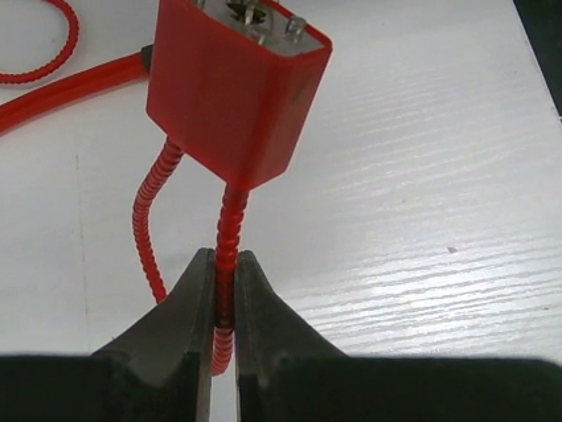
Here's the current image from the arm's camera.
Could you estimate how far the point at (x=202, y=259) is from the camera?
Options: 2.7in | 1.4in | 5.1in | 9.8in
5.1in
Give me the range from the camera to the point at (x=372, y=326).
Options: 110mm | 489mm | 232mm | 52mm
232mm
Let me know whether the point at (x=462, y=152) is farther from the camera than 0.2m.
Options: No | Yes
Yes
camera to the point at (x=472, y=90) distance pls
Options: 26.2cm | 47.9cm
26.2cm
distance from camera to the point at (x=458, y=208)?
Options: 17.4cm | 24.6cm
24.6cm
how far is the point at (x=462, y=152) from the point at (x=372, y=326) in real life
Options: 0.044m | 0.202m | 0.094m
0.094m
